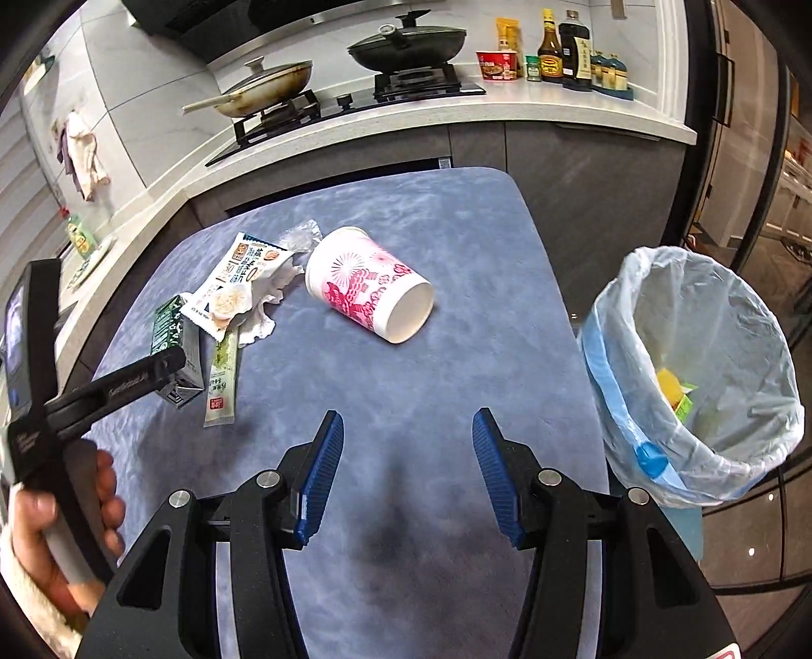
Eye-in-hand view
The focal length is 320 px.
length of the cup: 10.2cm
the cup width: 5.5cm
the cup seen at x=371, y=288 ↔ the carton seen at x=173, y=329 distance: 20.8cm
